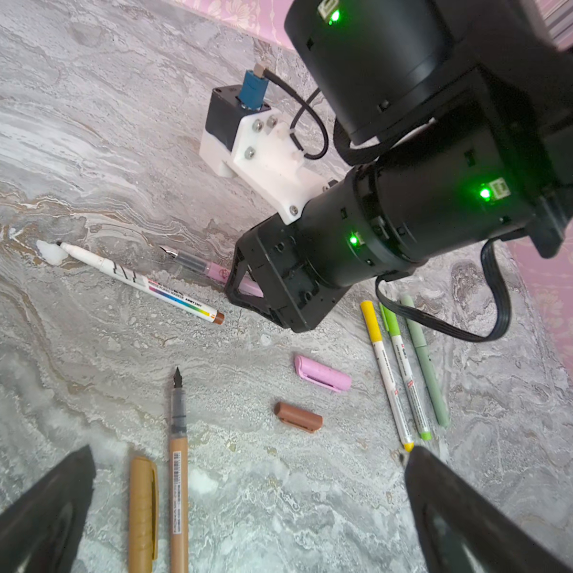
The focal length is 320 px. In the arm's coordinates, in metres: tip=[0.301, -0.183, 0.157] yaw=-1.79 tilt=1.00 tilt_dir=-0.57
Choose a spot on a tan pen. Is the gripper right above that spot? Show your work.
Tan pen: pixel (178, 470)
Spot straight below the gripper: (144, 456)
Error right in the image ~ 0.021 m
Error up in the image ~ -0.009 m
Image right, in the arm's axes = (cos(yaw), sin(yaw)) = (cos(-1.79), sin(-1.79)) = (-0.217, -0.976)
Image up, in the arm's axes = (-sin(yaw), cos(yaw)) = (0.976, -0.217)
Move = error right * image right + error up * image up = 0.021 * (-0.217, -0.976) + (-0.009) * (0.976, -0.217) = (-0.013, -0.019) m
Target = tip + move = (0.301, -0.183) + (-0.013, -0.019) = (0.288, -0.202) m
Distance to move = sqrt((-0.013)**2 + (-0.019)**2) = 0.023 m
Lined up (within 0.02 m)? 0.023 >= 0.02, so no
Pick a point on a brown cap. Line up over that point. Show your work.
Brown cap: pixel (298, 417)
Spot straight below the gripper: (144, 456)
Error right in the image ~ 0.119 m
Error up in the image ~ 0.023 m
Image right, in the arm's axes = (cos(yaw), sin(yaw)) = (cos(-1.79), sin(-1.79)) = (-0.217, -0.976)
Image up, in the arm's axes = (-sin(yaw), cos(yaw)) = (0.976, -0.217)
Move = error right * image right + error up * image up = 0.119 * (-0.217, -0.976) + 0.023 * (0.976, -0.217) = (-0.003, -0.121) m
Target = tip + move = (0.301, -0.183) + (-0.003, -0.121) = (0.298, -0.304) m
Distance to move = sqrt((-0.003)**2 + (-0.121)**2) = 0.121 m
Already lined up (within 0.02 m)? 0.121 >= 0.02, so no
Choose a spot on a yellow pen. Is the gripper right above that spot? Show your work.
Yellow pen: pixel (387, 376)
Spot straight below the gripper: (144, 456)
Error right in the image ~ 0.234 m
Error up in the image ~ 0.064 m
Image right, in the arm's axes = (cos(yaw), sin(yaw)) = (cos(-1.79), sin(-1.79)) = (-0.217, -0.976)
Image up, in the arm's axes = (-sin(yaw), cos(yaw)) = (0.976, -0.217)
Move = error right * image right + error up * image up = 0.234 * (-0.217, -0.976) + 0.064 * (0.976, -0.217) = (0.012, -0.242) m
Target = tip + move = (0.301, -0.183) + (0.012, -0.242) = (0.313, -0.425) m
Distance to move = sqrt(0.012**2 + (-0.242)**2) = 0.242 m
Lined up (within 0.02 m)? 0.242 >= 0.02, so no
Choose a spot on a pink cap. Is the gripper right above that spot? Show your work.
Pink cap: pixel (323, 374)
Spot straight below the gripper: (144, 456)
Error right in the image ~ 0.148 m
Error up in the image ~ 0.059 m
Image right, in the arm's axes = (cos(yaw), sin(yaw)) = (cos(-1.79), sin(-1.79)) = (-0.217, -0.976)
Image up, in the arm's axes = (-sin(yaw), cos(yaw)) = (0.976, -0.217)
Move = error right * image right + error up * image up = 0.148 * (-0.217, -0.976) + 0.059 * (0.976, -0.217) = (0.025, -0.157) m
Target = tip + move = (0.301, -0.183) + (0.025, -0.157) = (0.326, -0.340) m
Distance to move = sqrt(0.025**2 + (-0.157)**2) = 0.159 m
Lined up (within 0.02 m)? 0.159 >= 0.02, so no
